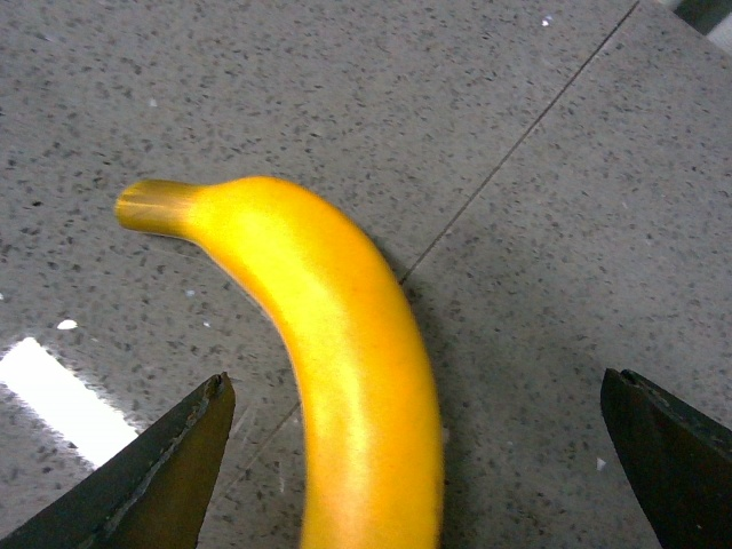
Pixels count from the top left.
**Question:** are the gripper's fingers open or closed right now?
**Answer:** open, spread apart

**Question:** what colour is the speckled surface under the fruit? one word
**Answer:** grey

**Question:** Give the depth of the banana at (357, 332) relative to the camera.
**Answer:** It's 4.6 inches away.

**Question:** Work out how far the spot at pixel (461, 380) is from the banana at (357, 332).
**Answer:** Somewhere around 2.1 inches.

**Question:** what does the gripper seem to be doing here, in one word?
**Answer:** grasping

